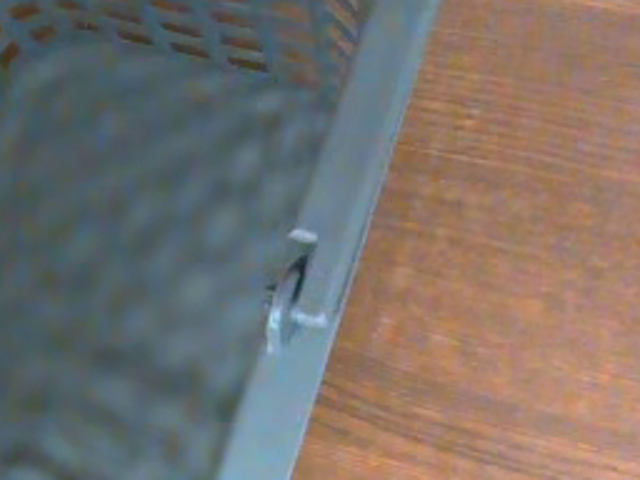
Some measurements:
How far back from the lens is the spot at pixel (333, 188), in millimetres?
194
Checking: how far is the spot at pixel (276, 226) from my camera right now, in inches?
18.0
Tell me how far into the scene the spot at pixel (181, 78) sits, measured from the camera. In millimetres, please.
484
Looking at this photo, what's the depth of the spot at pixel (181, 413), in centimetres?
44.4
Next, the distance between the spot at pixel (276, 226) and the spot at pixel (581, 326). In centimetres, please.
17.6
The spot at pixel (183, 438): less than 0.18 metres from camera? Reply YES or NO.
NO
